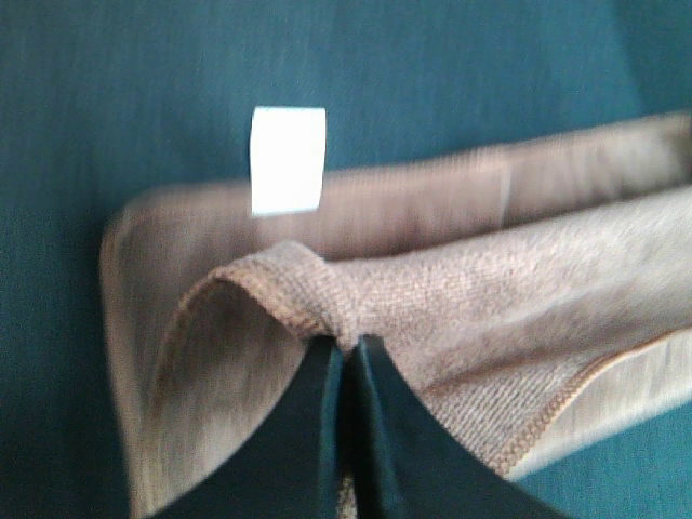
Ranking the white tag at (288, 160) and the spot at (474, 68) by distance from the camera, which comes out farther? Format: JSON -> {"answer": "spot at (474, 68)"}
